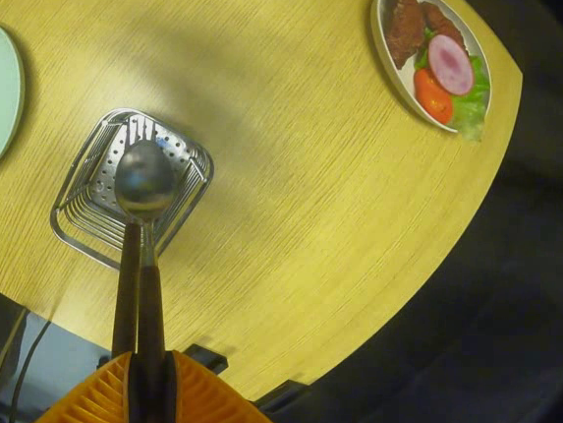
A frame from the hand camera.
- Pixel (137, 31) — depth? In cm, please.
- 21.8 cm.
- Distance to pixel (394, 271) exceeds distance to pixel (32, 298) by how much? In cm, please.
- 11.6 cm.
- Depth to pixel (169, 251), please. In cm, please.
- 28.5 cm.
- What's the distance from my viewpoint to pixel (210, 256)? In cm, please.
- 29.9 cm.
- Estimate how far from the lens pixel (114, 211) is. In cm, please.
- 25.0 cm.
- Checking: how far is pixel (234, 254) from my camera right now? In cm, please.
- 30.5 cm.
